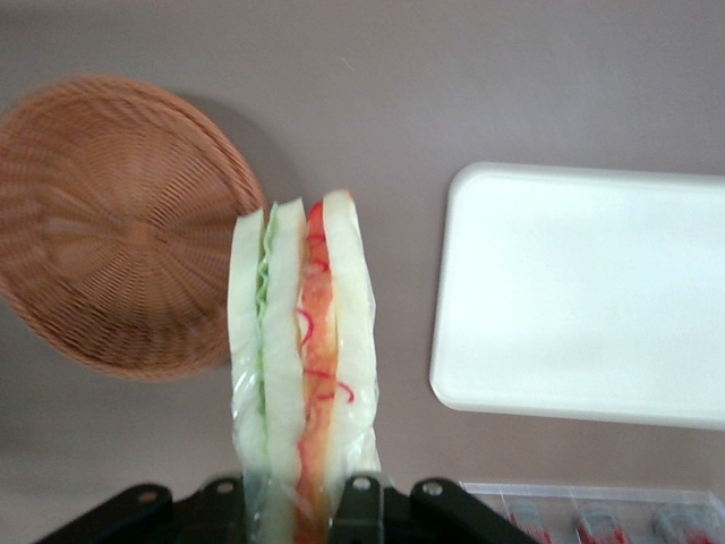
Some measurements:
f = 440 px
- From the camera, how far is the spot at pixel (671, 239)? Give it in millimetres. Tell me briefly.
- Maybe 448 millimetres.
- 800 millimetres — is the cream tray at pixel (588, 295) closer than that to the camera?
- yep
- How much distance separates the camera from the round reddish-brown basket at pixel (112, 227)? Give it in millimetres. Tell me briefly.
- I'd say 456 millimetres.
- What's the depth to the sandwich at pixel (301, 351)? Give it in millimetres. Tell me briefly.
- Looks like 135 millimetres.
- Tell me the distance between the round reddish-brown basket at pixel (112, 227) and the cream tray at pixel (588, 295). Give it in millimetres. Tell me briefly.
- Estimated: 507 millimetres.
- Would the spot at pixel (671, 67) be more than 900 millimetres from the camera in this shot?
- nope
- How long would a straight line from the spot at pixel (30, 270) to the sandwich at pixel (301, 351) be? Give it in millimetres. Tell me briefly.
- ~459 millimetres
